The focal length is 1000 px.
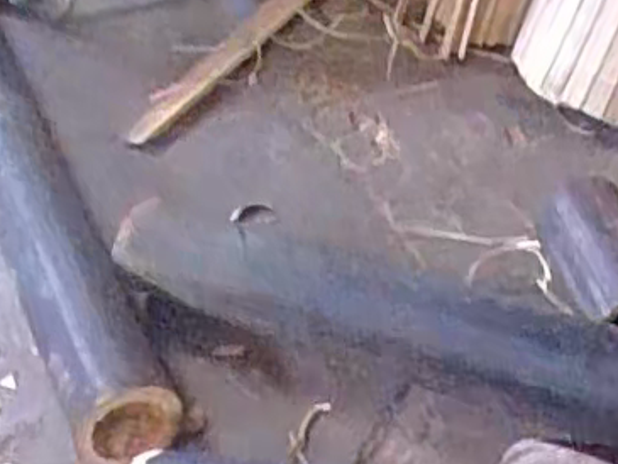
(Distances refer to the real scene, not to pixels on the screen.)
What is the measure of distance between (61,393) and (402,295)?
0.925 feet

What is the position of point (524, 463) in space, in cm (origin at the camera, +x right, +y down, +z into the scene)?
(14.1, 15.2, 65.7)

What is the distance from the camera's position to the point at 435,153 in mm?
1077

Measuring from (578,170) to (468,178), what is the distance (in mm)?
113

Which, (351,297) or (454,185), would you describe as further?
(454,185)

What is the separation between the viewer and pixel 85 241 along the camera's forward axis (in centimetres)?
91.1

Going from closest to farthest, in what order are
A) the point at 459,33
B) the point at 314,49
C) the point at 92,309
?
the point at 92,309, the point at 459,33, the point at 314,49

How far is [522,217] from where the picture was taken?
3.248 ft

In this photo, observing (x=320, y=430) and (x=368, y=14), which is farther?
(x=368, y=14)

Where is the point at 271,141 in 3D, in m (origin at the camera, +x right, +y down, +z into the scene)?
(-0.041, -0.101, 1.119)

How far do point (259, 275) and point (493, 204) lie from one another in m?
0.290

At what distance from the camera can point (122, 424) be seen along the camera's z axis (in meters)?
0.747

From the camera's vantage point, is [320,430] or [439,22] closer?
[320,430]

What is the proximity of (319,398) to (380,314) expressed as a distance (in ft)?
0.273

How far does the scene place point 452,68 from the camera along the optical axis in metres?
1.209

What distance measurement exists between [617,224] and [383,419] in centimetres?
30.6

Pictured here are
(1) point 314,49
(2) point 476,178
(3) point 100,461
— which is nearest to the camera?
(3) point 100,461

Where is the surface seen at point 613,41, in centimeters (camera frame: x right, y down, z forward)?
(30.4, -19.0, 97.9)

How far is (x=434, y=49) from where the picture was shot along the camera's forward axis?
117.7 cm

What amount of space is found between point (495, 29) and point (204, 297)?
518mm

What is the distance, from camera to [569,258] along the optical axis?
35.54 inches

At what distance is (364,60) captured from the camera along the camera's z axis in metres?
1.307

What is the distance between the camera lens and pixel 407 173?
1.079m
